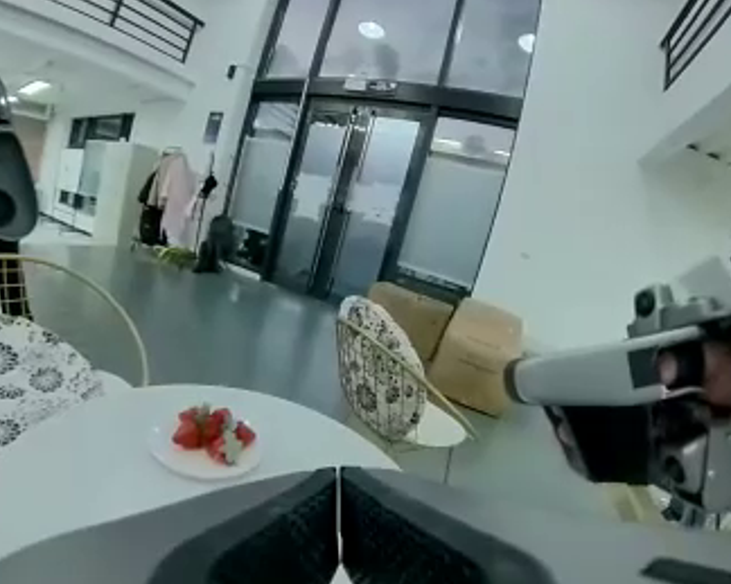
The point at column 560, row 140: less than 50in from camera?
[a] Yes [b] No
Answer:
[b] No
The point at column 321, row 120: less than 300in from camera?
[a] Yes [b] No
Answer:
[a] Yes
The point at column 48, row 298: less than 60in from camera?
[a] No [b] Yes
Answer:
[a] No
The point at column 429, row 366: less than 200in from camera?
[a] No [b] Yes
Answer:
[b] Yes
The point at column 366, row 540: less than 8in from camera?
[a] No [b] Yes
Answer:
[b] Yes
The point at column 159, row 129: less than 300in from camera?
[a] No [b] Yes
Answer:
[b] Yes
